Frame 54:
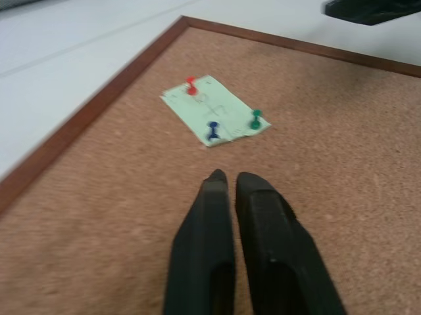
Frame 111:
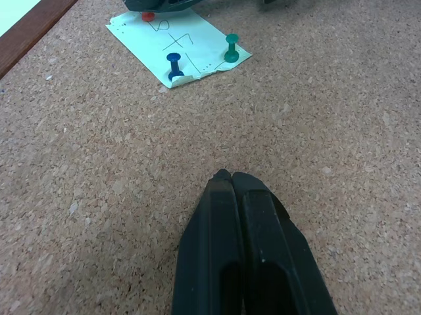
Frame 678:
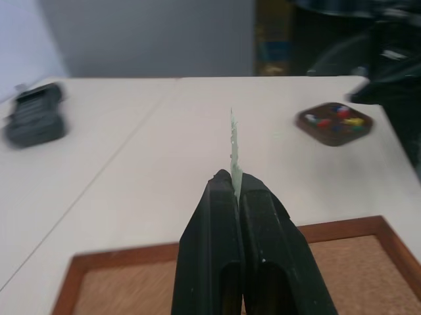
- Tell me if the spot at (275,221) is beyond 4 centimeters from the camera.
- yes
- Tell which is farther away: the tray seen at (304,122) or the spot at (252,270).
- the tray seen at (304,122)
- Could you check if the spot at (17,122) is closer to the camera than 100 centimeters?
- yes
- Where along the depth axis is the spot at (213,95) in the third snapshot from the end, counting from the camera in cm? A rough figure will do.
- about 21 centimeters
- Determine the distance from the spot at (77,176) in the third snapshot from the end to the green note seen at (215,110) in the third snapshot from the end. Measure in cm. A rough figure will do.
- about 10 centimeters
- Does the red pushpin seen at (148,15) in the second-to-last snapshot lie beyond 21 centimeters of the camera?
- no
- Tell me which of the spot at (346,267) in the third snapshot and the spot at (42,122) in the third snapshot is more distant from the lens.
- the spot at (42,122) in the third snapshot
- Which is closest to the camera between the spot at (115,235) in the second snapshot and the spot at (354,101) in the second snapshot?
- the spot at (115,235) in the second snapshot
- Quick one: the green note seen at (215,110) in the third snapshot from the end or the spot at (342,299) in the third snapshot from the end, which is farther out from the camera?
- the green note seen at (215,110) in the third snapshot from the end
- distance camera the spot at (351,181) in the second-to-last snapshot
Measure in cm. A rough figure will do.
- about 11 centimeters
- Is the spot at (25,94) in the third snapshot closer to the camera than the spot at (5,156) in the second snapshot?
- no
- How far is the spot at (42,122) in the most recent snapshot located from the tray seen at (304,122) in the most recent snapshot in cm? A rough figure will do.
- about 41 centimeters
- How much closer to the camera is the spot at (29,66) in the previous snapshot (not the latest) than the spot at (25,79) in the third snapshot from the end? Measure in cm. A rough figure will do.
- 9 centimeters
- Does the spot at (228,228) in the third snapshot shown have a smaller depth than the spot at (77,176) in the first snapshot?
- yes
